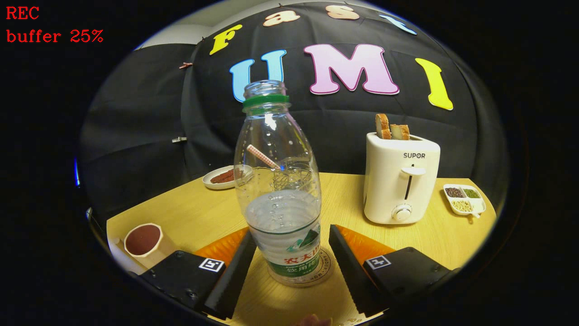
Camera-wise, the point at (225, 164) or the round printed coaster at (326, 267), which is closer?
the round printed coaster at (326, 267)

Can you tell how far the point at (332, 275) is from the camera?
12.6 cm

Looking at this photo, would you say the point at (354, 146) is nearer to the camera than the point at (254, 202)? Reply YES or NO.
NO

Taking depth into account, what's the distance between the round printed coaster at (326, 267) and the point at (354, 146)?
45.7 cm

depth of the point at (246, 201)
9.1 cm

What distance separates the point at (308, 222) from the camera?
9.3 cm

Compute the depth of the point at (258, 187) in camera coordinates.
8.5 cm

